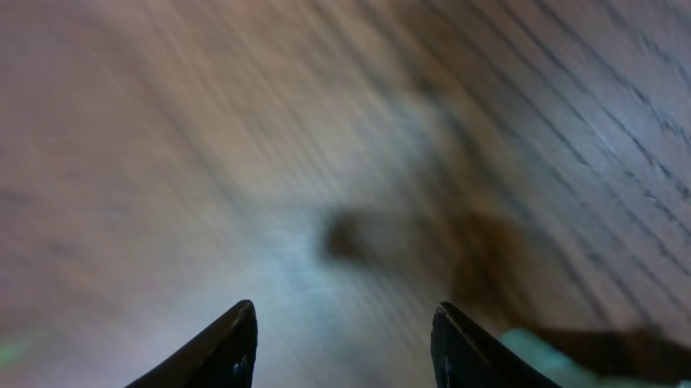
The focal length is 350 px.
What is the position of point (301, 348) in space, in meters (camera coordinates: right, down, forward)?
(-0.015, 0.059, 0.132)

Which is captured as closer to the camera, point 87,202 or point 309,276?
point 309,276

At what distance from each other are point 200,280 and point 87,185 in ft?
0.21

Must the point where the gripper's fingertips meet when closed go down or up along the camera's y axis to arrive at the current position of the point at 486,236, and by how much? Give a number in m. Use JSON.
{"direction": "up", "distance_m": 0.022}

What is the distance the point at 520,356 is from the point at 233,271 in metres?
0.10

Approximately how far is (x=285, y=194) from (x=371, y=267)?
0.04 metres

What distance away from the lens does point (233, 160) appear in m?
0.12

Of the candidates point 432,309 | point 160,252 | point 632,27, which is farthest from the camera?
point 160,252

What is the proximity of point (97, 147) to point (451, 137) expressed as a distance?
137 millimetres

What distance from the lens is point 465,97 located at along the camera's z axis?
0.310 ft

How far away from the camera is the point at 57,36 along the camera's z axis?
135mm

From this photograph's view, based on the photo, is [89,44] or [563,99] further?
[89,44]

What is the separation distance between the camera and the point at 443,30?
0.303 feet

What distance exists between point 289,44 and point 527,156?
7.6 centimetres

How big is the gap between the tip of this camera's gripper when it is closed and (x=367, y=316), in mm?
27

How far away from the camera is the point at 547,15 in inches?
3.33

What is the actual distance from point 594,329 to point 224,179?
124 millimetres

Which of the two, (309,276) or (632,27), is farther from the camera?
(309,276)

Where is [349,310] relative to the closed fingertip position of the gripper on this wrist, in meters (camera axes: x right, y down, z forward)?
(0.003, 0.006, 0.027)

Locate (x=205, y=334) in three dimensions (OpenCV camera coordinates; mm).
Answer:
(-29, 30, 73)

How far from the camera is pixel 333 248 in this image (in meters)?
0.12

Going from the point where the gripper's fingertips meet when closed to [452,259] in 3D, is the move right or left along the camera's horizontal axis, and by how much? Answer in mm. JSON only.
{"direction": "right", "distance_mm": 34}

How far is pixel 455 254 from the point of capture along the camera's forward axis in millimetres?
105

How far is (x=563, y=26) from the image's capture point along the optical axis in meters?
0.08

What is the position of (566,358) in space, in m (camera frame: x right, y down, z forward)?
(0.064, 0.048, 0.100)

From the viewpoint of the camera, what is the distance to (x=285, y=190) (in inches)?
4.67

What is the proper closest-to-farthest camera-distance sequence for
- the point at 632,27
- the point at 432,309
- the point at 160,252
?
the point at 632,27, the point at 432,309, the point at 160,252
